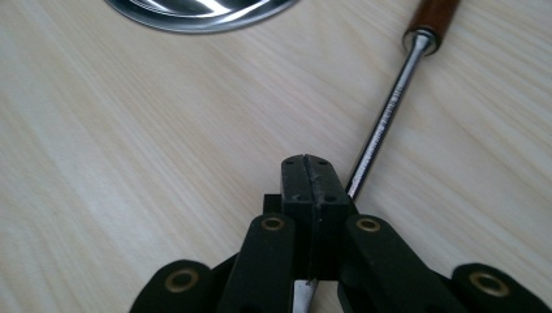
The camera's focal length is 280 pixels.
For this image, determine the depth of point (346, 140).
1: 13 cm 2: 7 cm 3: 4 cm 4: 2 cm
1
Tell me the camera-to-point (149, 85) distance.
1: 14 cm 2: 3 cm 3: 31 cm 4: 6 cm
1
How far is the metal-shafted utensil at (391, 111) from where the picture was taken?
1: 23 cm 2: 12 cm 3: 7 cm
2
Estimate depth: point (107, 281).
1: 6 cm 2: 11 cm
2
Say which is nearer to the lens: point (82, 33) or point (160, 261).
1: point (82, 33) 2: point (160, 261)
2
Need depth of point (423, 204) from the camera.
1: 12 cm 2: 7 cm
1
